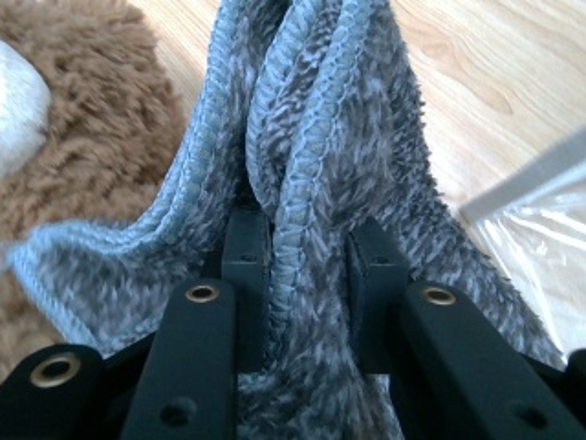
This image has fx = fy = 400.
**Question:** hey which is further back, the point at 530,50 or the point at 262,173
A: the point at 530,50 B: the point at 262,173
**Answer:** A: the point at 530,50

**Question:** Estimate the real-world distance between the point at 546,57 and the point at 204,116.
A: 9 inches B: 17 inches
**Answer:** A: 9 inches

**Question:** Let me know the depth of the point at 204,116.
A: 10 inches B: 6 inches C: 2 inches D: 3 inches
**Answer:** D: 3 inches

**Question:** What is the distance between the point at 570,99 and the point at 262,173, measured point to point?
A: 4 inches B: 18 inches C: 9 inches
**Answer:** C: 9 inches

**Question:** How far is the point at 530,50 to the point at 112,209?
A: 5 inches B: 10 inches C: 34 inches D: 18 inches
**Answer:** B: 10 inches

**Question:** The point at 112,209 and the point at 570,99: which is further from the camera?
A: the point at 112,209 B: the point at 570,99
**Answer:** B: the point at 570,99

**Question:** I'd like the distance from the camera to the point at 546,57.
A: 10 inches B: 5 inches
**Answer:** A: 10 inches

